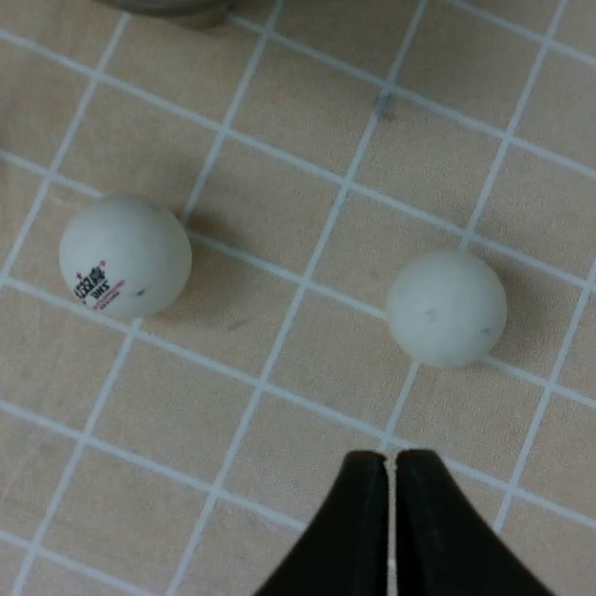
(1) How wide does the hand have to open to take the table tennis ball at 125,242?
[A] 66 mm [B] 39 mm
Solution: B
(2) how far away is the table tennis ball at 125,242 from the camera in this shot
[A] 432 mm [B] 117 mm [C] 225 mm
Solution: C
